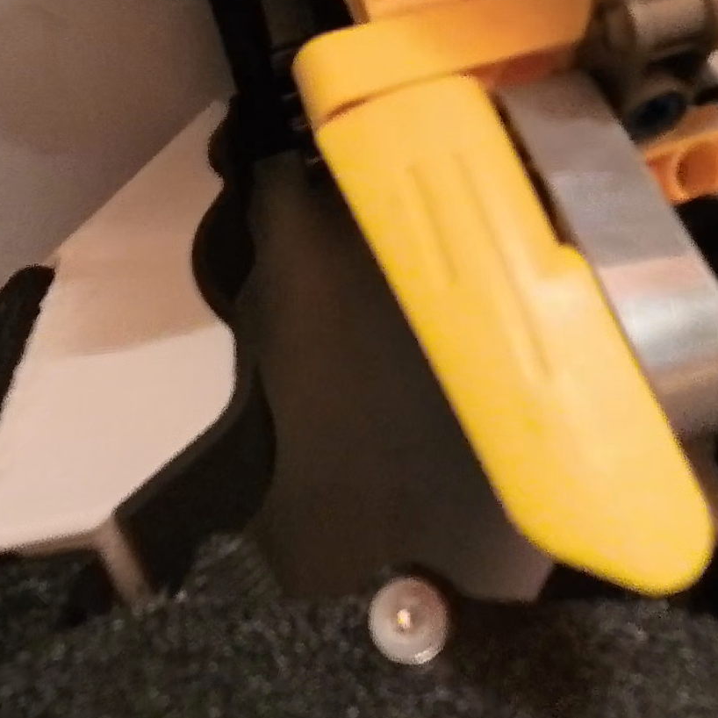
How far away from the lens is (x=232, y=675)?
0.188 ft

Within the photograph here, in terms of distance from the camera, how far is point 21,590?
0.221 ft

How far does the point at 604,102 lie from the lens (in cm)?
5.6

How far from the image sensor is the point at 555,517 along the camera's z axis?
0.162 ft

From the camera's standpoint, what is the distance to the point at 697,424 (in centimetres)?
5.1

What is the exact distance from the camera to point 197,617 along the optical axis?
0.060m
